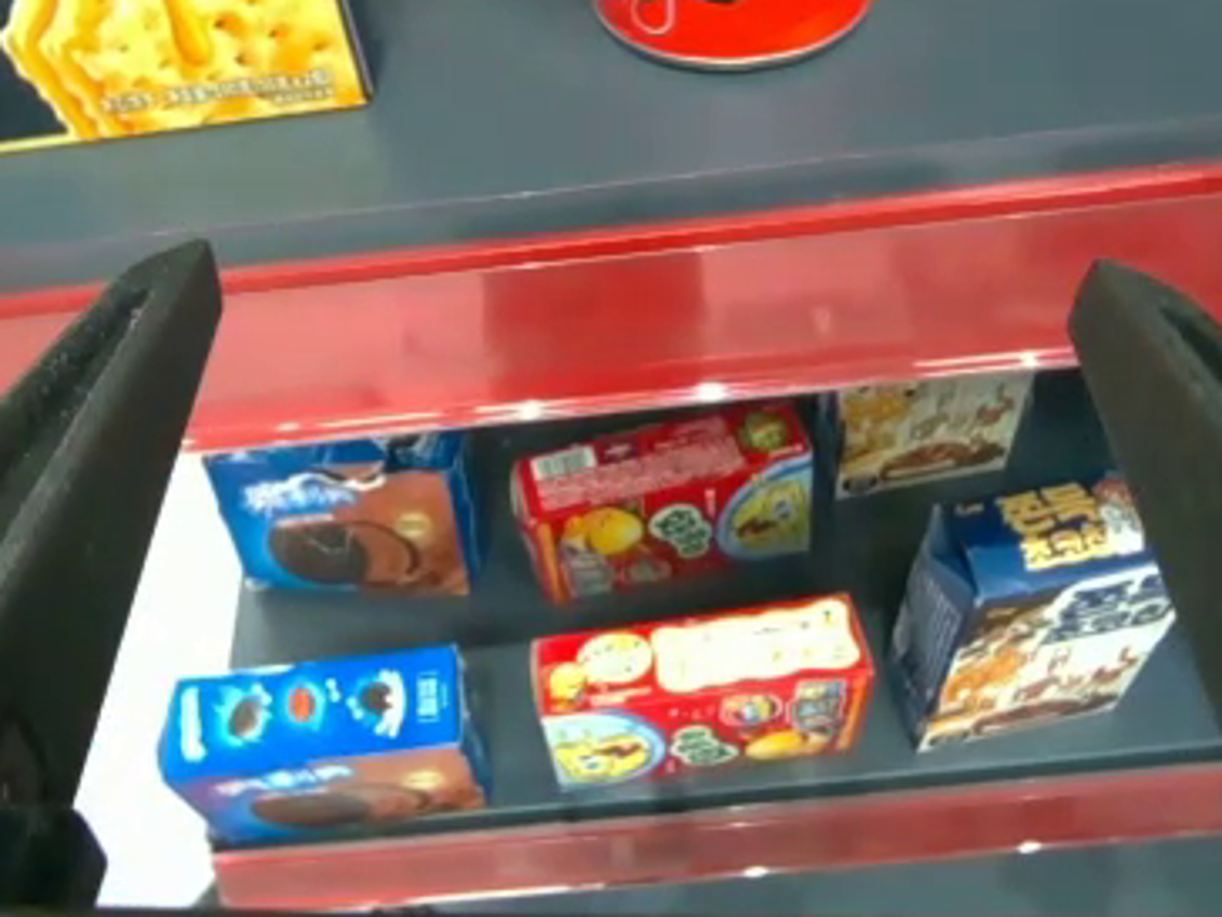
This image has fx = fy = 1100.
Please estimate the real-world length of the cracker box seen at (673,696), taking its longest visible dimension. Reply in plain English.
around 0.142 m
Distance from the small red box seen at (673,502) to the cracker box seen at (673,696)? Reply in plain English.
Close to 0.097 m.
